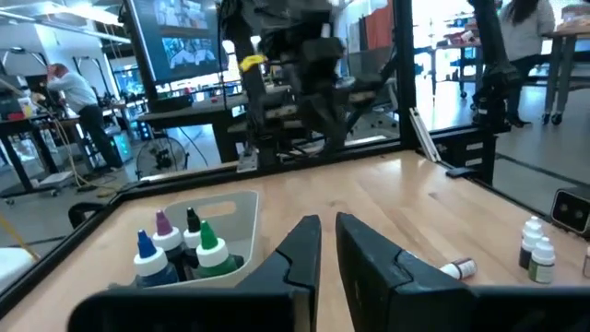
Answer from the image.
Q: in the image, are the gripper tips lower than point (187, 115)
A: yes
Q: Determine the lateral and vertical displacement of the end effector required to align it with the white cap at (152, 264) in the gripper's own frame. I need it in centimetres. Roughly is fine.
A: left 14 cm, down 12 cm
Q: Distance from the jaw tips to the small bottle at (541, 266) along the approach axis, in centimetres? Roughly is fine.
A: 15 cm
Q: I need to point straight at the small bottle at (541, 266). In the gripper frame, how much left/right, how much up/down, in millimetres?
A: right 233 mm, down 137 mm
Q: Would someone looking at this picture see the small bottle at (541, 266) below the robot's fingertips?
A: yes
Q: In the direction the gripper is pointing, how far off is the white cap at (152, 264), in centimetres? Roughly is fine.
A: 13 cm
